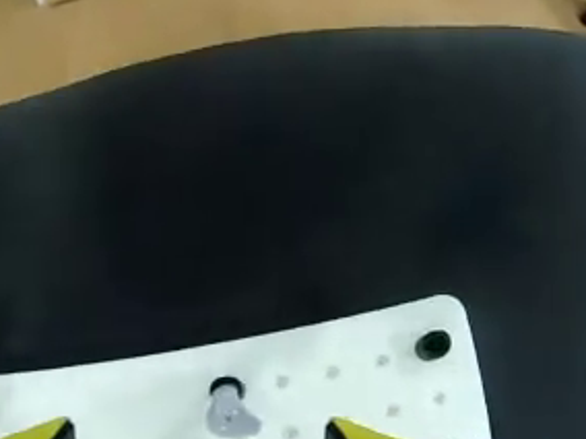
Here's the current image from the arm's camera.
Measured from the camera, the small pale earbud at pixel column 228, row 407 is 127 mm away.
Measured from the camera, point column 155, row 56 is 1273 mm away.
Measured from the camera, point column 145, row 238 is 193 mm away.
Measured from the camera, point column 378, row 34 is 245 mm away.
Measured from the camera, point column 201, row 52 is 244 mm away.
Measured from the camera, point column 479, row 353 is 167 mm away.
